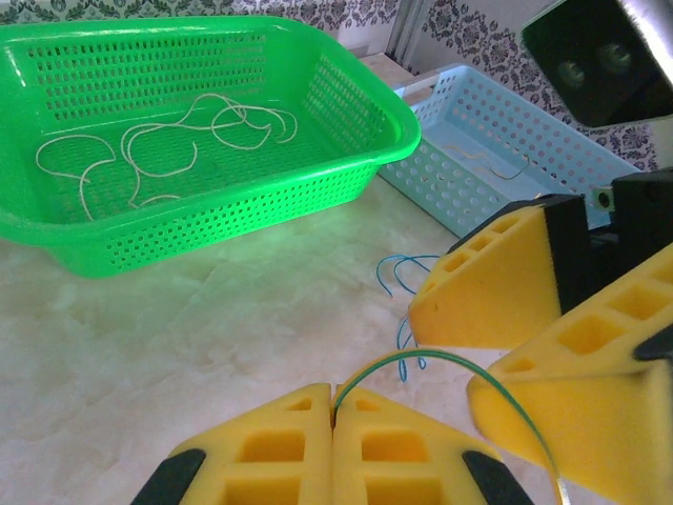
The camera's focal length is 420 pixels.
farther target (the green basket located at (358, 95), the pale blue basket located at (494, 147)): the pale blue basket
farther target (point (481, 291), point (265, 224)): point (265, 224)
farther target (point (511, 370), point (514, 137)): point (514, 137)
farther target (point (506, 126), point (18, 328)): point (506, 126)
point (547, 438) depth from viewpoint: 8 cm
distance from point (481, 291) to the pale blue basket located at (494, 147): 50 cm
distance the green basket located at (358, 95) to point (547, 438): 43 cm
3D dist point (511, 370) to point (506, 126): 55 cm
